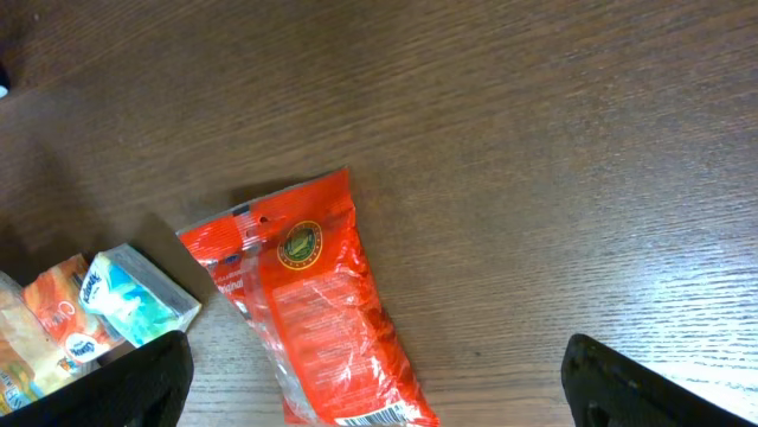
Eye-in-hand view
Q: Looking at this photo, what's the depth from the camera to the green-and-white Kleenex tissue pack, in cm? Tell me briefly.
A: It's 25.9 centimeters away.
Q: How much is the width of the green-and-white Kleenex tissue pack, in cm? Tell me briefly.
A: 7.4 centimeters or so.
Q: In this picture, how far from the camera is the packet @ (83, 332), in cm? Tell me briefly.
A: Somewhere near 28.3 centimeters.
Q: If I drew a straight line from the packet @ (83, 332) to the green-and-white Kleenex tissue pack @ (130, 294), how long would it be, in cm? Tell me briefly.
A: About 6.6 centimeters, straight-line.
